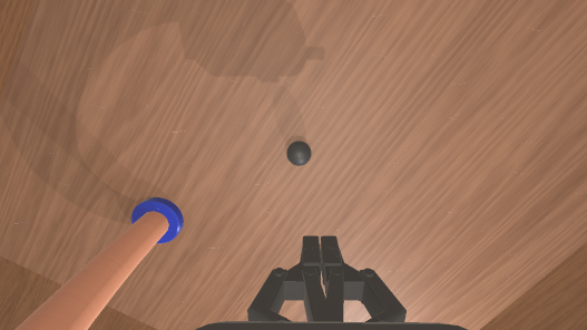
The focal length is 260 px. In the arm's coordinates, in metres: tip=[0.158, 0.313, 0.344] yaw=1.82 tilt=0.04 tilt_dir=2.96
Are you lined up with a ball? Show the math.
Ball: pixel (299, 153)
Going straight down, the gripper lands at: (306, 145)
Error right in the image ≈ -0.012 m
Error up in the image ≈ -0.010 m
Image right, in the arm's axes = (cos(yaw), sin(yaw)) = (cos(1.82), sin(1.82)) = (-0.247, 0.969)
Image up, in the arm's axes = (-sin(yaw), cos(yaw)) = (-0.969, -0.247)
Move = error right · image right + error up · image up = -0.012 · (-0.247, 0.969) + (-0.010) · (-0.969, -0.247) = (0.013, -0.009) m
Target = tip + move = (0.158, 0.313) + (0.013, -0.009) = (0.171, 0.304) m
Length of the move = √(0.013² + (-0.009)²) = 0.016 m
Lined up (within 0.02 m)? 0.016 < 0.02, so yes
